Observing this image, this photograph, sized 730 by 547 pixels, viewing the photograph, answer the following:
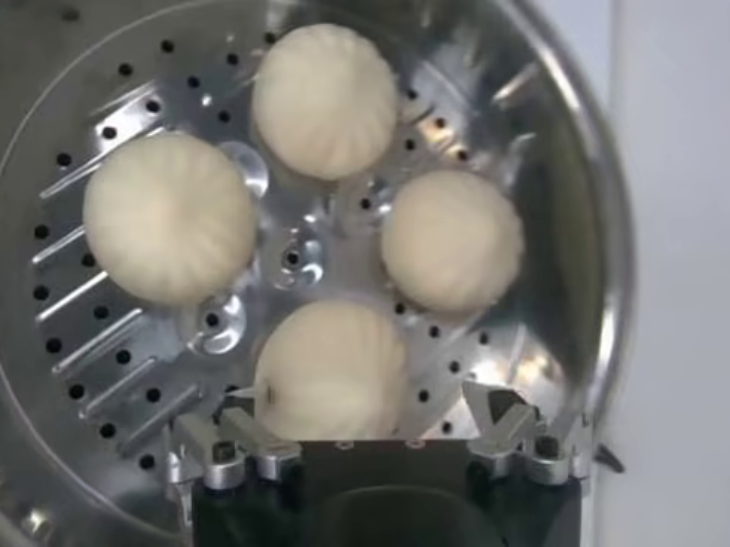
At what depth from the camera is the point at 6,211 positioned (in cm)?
21.5

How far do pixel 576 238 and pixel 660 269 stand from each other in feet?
0.83

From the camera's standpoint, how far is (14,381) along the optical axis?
211mm

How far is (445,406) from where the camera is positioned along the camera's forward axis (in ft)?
0.90

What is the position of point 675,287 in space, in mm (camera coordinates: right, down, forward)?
(268, 12, 430)

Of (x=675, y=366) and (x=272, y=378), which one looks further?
(x=675, y=366)

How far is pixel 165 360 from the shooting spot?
0.23m

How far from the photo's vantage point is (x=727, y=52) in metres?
0.43

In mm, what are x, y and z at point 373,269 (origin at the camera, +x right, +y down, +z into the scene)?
(4, -2, 267)

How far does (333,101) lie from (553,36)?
0.10 meters

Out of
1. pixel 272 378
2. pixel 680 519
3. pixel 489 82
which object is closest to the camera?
pixel 272 378

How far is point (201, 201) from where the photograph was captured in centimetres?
20.6

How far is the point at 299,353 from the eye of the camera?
0.691ft

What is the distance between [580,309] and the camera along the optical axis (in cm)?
24.1

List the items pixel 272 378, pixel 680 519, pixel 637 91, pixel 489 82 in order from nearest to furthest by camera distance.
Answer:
pixel 272 378 → pixel 489 82 → pixel 680 519 → pixel 637 91

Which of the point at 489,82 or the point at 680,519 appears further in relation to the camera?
the point at 680,519

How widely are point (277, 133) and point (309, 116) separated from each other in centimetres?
1.8

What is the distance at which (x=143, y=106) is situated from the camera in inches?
9.54

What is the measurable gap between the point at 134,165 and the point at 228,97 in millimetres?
75

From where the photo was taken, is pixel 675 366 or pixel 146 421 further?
pixel 675 366

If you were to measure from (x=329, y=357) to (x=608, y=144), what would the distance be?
0.16 metres

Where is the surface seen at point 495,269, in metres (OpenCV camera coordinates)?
(0.061, -0.002, 0.234)

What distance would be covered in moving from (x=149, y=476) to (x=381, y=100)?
210 millimetres
